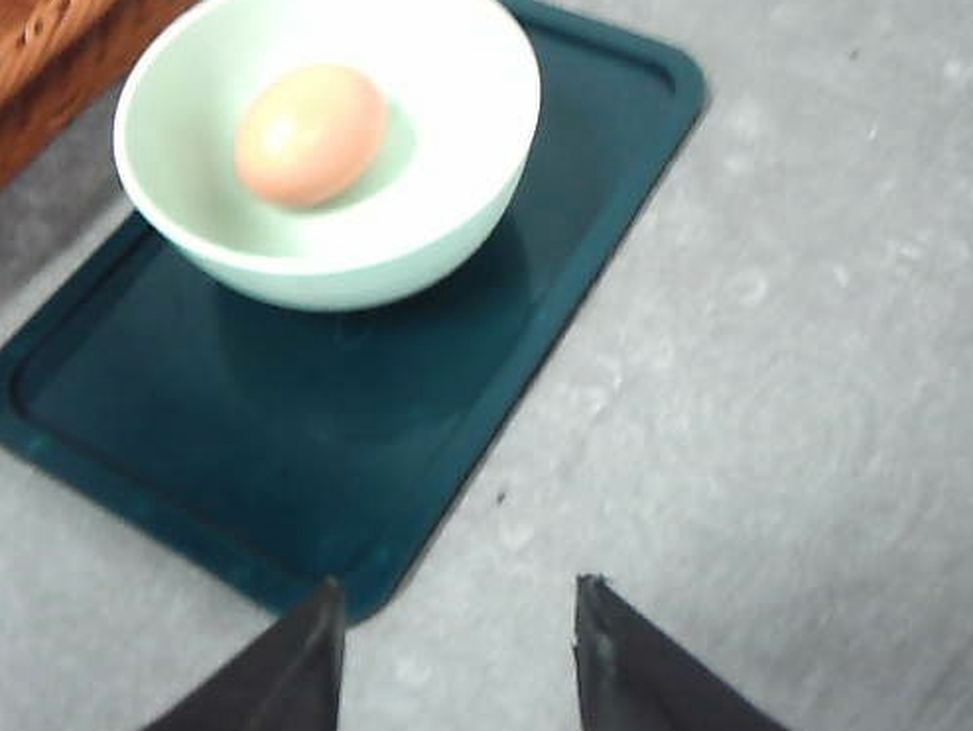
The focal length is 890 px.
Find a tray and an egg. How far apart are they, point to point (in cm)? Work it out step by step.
Tray: pixel (296, 448), depth ~ 29.0 cm
Egg: pixel (310, 132), depth ~ 30.1 cm
Gap in the image plane ~ 10.6 cm
Depth gap = 30.1 - 29.0 = 1.1 cm
Total distance = sqrt(gap in the image plane**2 + depth gap**2) = sqrt(10.6**2 + 1.1**2) = 10.7 cm
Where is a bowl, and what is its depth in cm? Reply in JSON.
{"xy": [450, 62], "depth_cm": 31.4}
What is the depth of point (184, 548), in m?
0.271
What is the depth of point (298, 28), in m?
0.320
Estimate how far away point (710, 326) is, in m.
0.306
